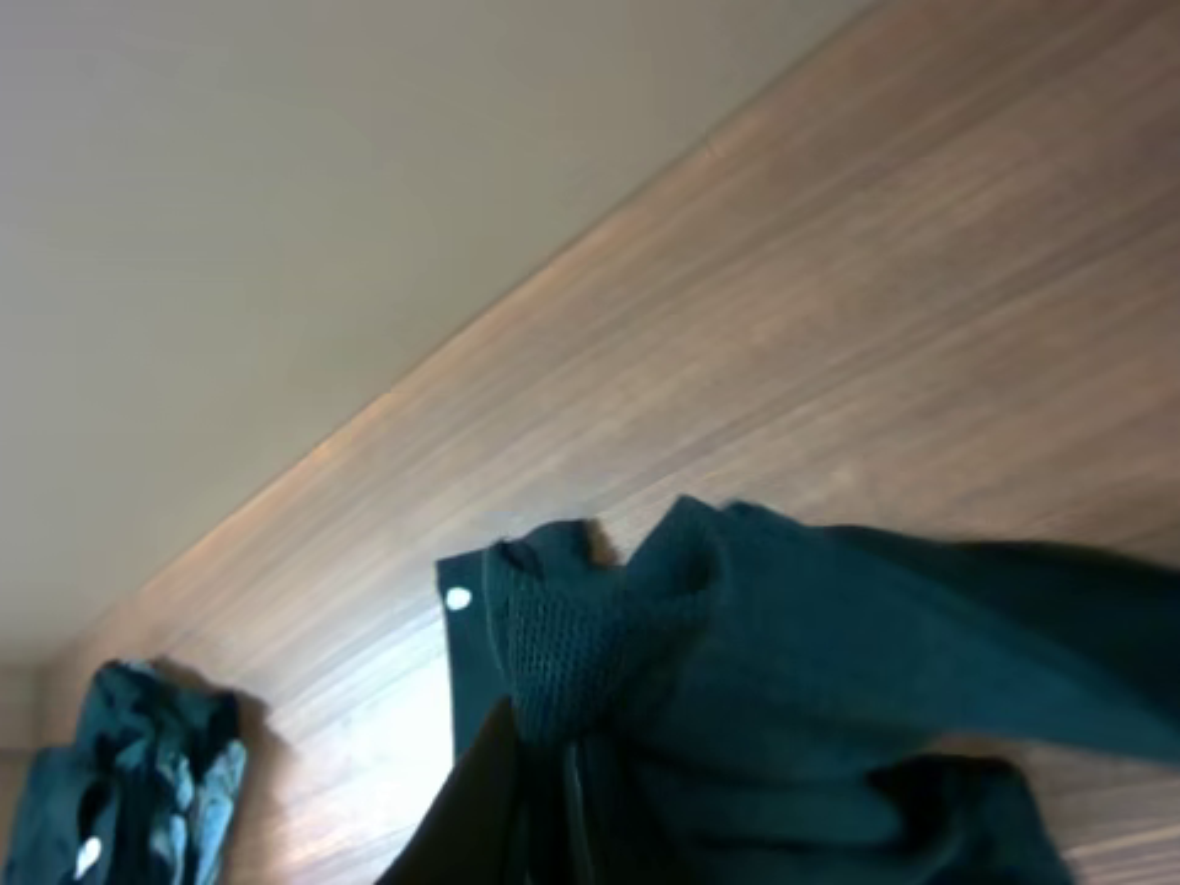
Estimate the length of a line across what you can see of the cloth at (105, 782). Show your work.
Real span ≈ 19.7 cm
Opposite edges: (33, 764), (230, 813)
Span in the image = √((230 - 33)² + (813 - 764)²) = 203 px
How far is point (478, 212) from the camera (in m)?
0.615
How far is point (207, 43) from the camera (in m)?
0.450
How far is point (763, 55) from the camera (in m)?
0.559
